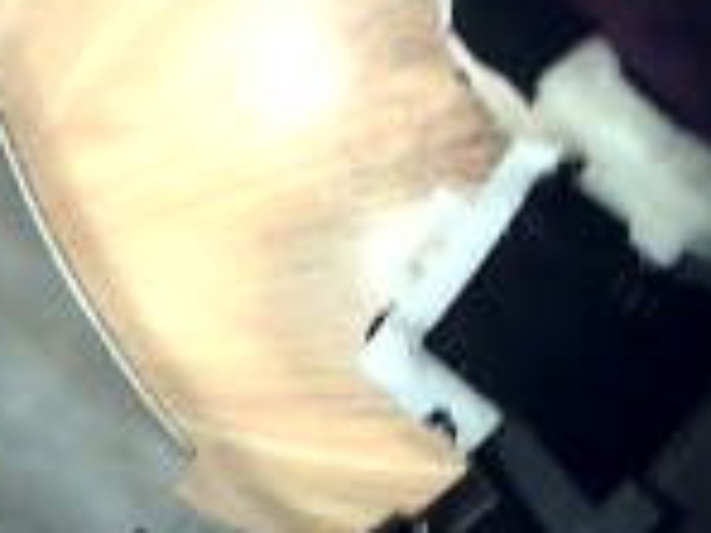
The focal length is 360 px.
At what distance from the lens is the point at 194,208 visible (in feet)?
0.375

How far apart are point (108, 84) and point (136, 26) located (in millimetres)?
28

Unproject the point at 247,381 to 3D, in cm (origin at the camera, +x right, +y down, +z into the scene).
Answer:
(-4.7, 5.3, 15.9)

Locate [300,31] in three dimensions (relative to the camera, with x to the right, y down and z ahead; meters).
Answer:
(-0.012, -0.054, 0.071)

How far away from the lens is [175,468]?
0.763ft

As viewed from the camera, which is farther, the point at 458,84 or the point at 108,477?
the point at 108,477

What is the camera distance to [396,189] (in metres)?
0.085

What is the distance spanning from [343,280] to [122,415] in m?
0.201

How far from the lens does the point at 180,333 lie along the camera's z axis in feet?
0.533

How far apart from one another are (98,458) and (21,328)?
0.310ft

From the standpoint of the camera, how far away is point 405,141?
0.078 metres

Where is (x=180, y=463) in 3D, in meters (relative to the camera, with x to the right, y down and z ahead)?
(-0.122, 0.150, 0.237)

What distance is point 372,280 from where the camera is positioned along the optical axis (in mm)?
103

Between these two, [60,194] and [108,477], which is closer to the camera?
[60,194]

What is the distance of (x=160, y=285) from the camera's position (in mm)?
148

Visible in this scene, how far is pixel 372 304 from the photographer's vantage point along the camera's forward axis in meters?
0.107

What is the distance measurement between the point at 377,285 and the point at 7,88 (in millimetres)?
225

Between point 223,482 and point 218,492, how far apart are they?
41 millimetres

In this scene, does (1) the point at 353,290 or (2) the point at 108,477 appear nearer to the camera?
(1) the point at 353,290

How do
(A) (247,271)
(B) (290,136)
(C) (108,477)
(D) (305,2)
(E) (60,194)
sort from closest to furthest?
(D) (305,2) < (B) (290,136) < (A) (247,271) < (E) (60,194) < (C) (108,477)

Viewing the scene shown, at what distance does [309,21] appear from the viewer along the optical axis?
69 mm

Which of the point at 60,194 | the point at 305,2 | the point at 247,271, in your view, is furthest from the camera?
the point at 60,194

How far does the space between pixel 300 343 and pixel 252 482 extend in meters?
0.174
